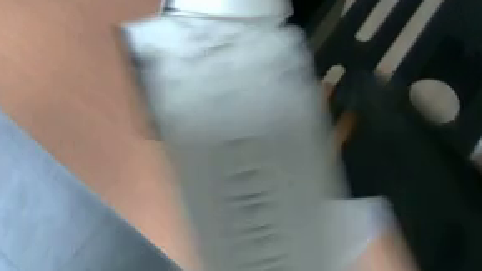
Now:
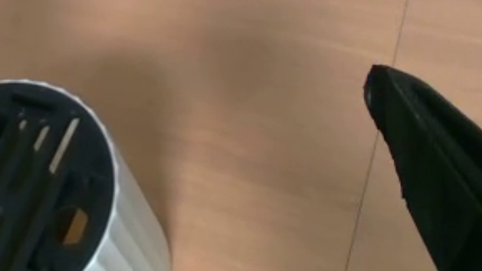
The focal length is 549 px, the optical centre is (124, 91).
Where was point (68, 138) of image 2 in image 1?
out of view
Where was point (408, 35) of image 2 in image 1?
out of view
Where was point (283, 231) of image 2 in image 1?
out of view
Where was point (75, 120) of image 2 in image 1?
out of view
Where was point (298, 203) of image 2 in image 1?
out of view
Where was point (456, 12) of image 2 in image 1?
out of view
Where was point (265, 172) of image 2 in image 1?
out of view
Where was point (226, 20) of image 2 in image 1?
out of view
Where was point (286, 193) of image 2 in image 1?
out of view
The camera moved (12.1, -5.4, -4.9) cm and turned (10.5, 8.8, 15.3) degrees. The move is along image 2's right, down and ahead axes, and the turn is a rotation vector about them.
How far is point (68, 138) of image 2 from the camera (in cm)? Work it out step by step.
Match in image 1: out of view, so can't triangulate
Estimated depth ≈ 30.6 cm
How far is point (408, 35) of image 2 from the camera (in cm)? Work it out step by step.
Match in image 1: out of view, so can't triangulate
Estimated depth ≈ 54.0 cm
